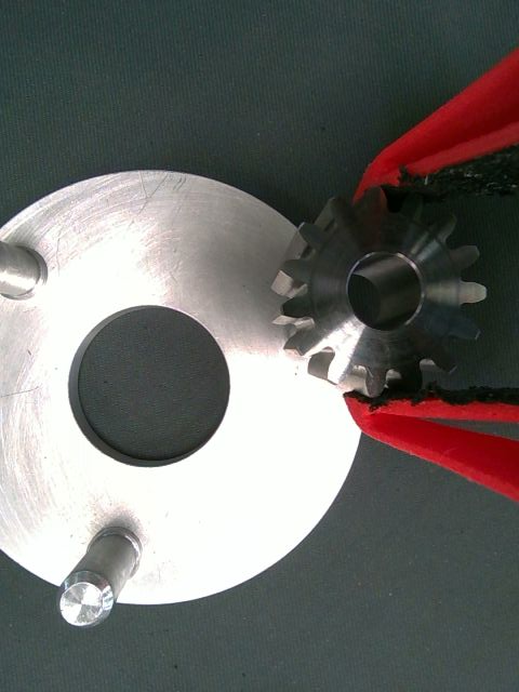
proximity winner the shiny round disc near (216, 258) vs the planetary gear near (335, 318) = planetary gear
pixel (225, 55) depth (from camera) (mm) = 140
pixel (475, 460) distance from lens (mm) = 64
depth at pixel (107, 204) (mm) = 130
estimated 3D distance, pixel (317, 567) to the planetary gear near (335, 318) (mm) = 96
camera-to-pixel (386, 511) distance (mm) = 137
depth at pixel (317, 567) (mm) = 136
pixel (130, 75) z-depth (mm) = 138
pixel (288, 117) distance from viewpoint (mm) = 140
